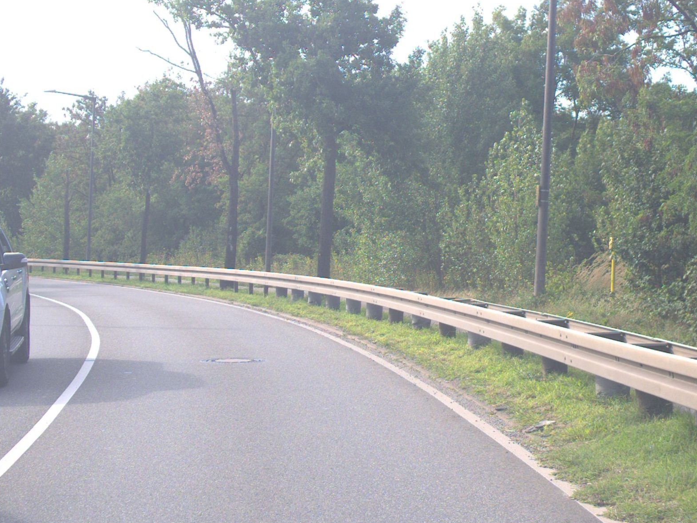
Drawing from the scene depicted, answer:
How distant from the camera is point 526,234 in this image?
134 ft

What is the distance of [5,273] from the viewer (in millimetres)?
16540

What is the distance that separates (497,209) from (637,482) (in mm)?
32171

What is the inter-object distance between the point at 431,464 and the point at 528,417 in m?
1.97

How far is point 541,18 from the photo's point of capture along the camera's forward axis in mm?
62023

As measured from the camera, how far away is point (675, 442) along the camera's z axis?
32.2ft

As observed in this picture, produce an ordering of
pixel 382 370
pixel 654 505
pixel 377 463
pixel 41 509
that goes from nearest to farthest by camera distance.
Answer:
pixel 654 505
pixel 41 509
pixel 377 463
pixel 382 370

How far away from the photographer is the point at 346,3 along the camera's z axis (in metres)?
33.3

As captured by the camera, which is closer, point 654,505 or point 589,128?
point 654,505

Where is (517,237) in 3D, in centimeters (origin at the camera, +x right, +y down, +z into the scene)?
(428, -61, 3869)

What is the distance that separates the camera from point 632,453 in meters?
9.69

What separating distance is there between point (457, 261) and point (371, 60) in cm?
903

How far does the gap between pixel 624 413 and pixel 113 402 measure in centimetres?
529

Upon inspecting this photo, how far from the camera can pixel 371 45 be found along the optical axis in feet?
111

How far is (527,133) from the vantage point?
1552 inches

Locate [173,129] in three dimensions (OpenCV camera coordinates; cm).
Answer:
(-662, -498, 5781)

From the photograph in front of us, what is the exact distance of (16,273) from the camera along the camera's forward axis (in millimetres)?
16972

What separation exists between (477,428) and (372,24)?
21.4 m

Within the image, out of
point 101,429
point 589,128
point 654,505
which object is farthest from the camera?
point 589,128

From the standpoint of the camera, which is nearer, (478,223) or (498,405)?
(498,405)

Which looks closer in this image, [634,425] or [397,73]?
[634,425]

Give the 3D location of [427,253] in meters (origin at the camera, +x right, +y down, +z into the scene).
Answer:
(2.27, -0.21, 43.85)

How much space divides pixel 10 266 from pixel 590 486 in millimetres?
9343
